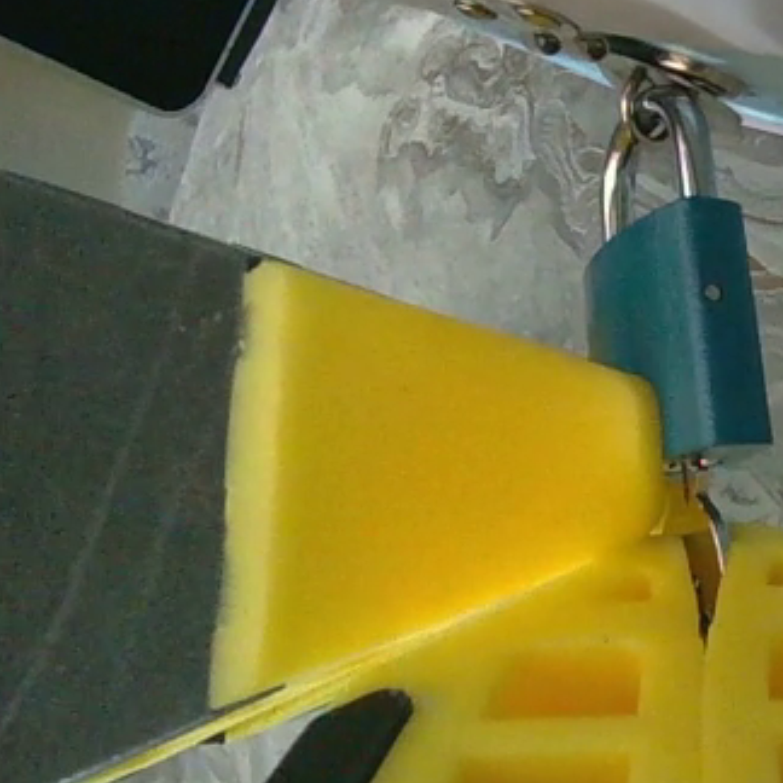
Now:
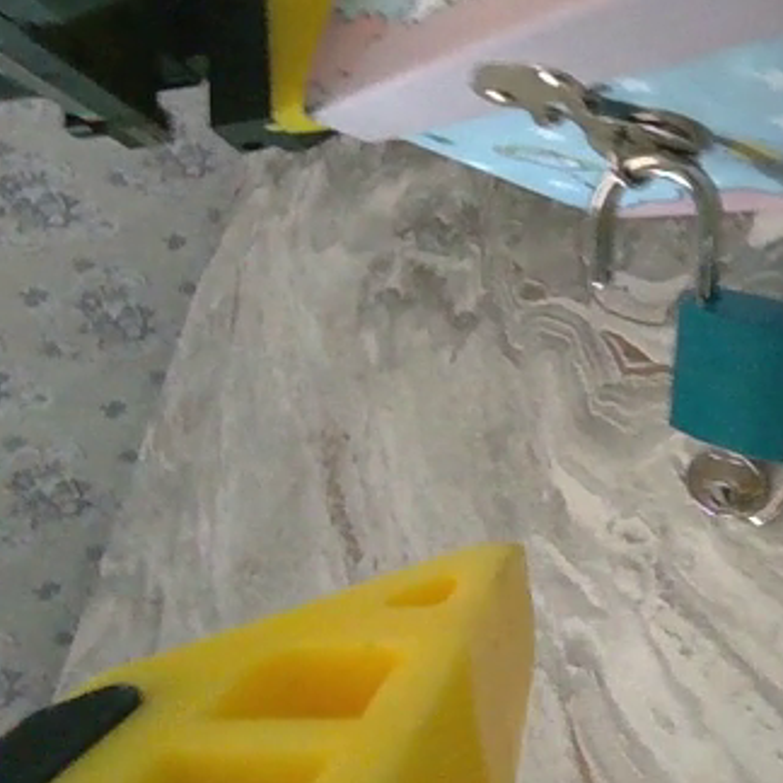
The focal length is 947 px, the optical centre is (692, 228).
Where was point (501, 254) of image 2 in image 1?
[556, 112]
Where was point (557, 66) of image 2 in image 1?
moved
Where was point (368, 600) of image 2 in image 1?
on the gripper
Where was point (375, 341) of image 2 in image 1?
[399, 203]
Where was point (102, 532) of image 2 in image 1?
hidden
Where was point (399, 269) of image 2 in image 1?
[427, 119]
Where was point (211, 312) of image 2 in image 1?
[214, 150]
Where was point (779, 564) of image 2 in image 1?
out of view
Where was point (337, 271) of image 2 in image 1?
[353, 116]
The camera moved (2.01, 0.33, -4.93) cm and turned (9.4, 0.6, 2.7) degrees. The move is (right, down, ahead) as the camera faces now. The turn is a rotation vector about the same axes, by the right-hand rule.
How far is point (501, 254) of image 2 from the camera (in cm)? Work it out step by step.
Match in image 1: (556, 112)
Lens distortion: small
Without the rotation = (556, 112) rotated by (-9.4, -0.6, -2.7) degrees = (545, 275)
Parallax in x = 545 − 501 = 44 px
Pixels from centre = 545 − 692 = -147 px
Depth = (focal length × move right − pixels from centre × move ahead) ÷ parallax = (947 × 2.01 − (-147) × (-4.93)) ÷ 44 = (1903.47 − 724.71) ÷ 44 = 1178.76 ÷ 44 = 26.8 cm
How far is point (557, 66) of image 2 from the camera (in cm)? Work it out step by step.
Match in image 1: it moved, so can't triangulate
Depth by eye ≈ 12.7 cm
